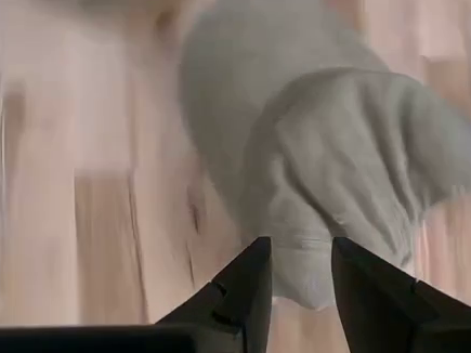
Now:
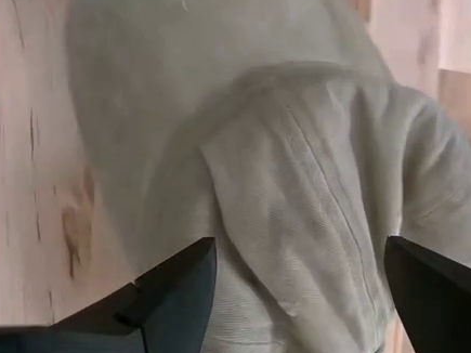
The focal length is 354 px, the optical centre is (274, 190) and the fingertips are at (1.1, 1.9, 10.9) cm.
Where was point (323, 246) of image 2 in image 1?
[355, 176]
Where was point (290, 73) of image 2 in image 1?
[318, 77]
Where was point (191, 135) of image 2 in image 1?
[265, 121]
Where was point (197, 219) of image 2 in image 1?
[275, 171]
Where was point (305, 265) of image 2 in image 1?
[346, 189]
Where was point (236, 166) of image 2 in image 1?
[295, 133]
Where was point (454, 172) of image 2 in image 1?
[435, 125]
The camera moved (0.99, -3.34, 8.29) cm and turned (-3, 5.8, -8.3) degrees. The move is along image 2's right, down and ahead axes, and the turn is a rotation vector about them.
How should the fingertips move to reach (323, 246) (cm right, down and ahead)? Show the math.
In image 1: (355, 176)
Lens distortion: small
Corrected for the turn = (355, 176) rotated by (3, -5.8, 8.3) degrees = (321, 167)
Disparity in y = 167 - 246 = -79 px
Pixels from centre = 167 - 190 = -23 px
Depth = (focal length * move down - pixels from centre * move ahead) / disparity = (354 * (-3.34) - (-23) * 8.29) / (-79) = (-1182.36 - (-190.67)) / (-79) = -991.69 / (-79) = 12.6 cm
Right of the camera = (x - centre x) * depth / focal length = (323 - 274) * 12.6 / 354 = 1.7 cm
Down from the camera = (y - centre y) * depth / focal length = (246 - 190) * 12.6 / 354 = 2.0 cm
From the fingertips = (right, down, depth) - fingertips = (1.7, 2.0, 12.6) - (1.1, 1.9, 10.9) = (0.6, 0.1, 1.7) cm
Would closing now pinch that exact spot? maybe
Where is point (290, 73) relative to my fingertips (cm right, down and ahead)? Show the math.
In image 1: (318, 77)
Lens distortion: small
Corrected for the turn = (318, 77) rotated by (3, -5.8, 8.3) degrees = (300, 63)
Disparity in x = 300 - 290 = 10 px
Pixels from centre = 300 - 274 = 26 px
Depth = (focal length * move right - pixels from centre * move ahead) / disparity = (354 * 0.99 - 26 * 8.29) / 10 = (350.46 - 215.54) / 10 = 134.92 / 10 = 13.5 cm
Right of the camera = (x - centre x) * depth / focal length = (290 - 274) * 13.5 / 354 = 0.6 cm
Down from the camera = (y - centre y) * depth / focal length = (73 - 190) * 13.5 / 354 = -4.5 cm
From the fingertips = (right, down, depth) - fingertips = (0.6, -4.5, 13.5) - (1.1, 1.9, 10.9) = (-0.5, -6.4, 2.6) cm
Would closing now pinch that exact spot? no
